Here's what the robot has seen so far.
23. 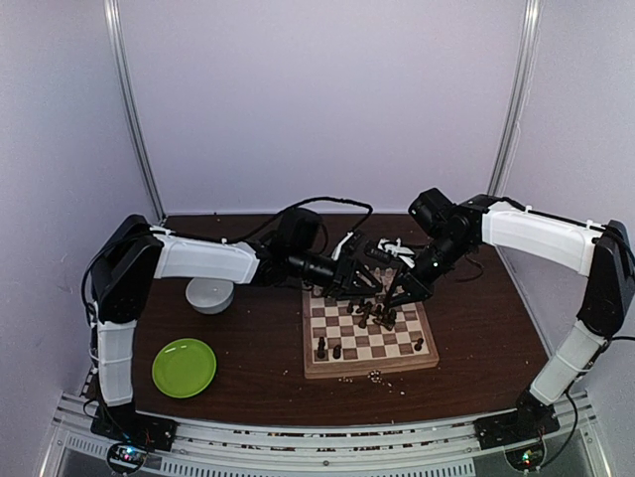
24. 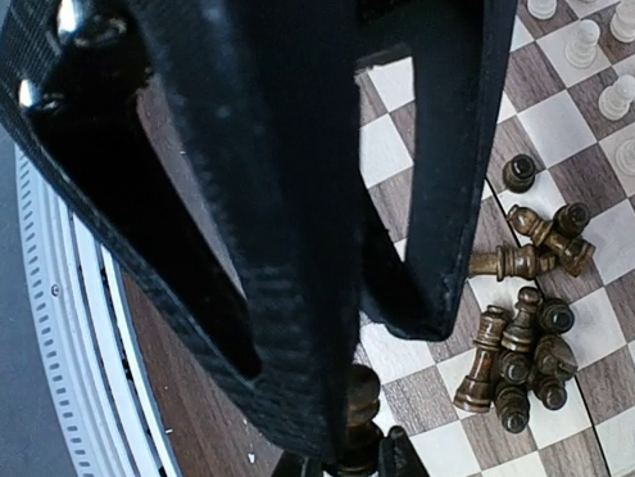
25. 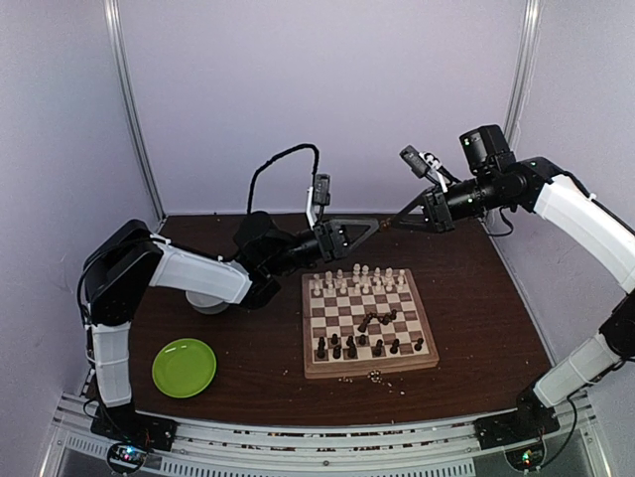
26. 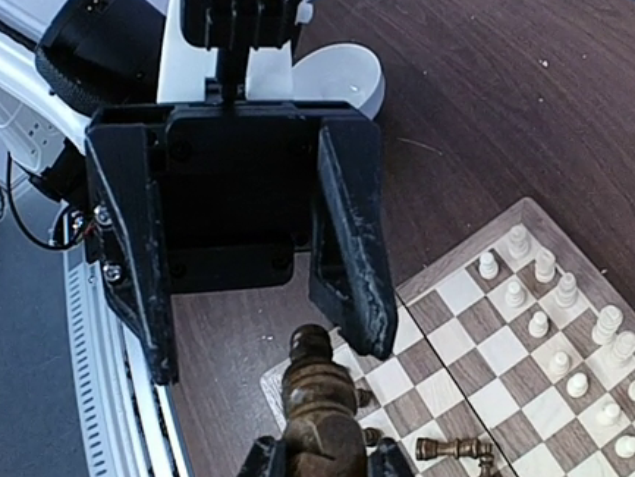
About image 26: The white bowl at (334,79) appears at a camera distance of 54.0 centimetres.
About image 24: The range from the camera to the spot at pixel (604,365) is 16.5 centimetres.
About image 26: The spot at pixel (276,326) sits 47.5 centimetres from the camera.
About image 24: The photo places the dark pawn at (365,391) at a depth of 8.3 centimetres.
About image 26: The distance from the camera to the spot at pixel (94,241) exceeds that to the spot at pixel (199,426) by 17.6 centimetres.
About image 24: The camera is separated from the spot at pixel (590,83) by 17.4 centimetres.
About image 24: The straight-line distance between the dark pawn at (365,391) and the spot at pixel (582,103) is 17.8 centimetres.
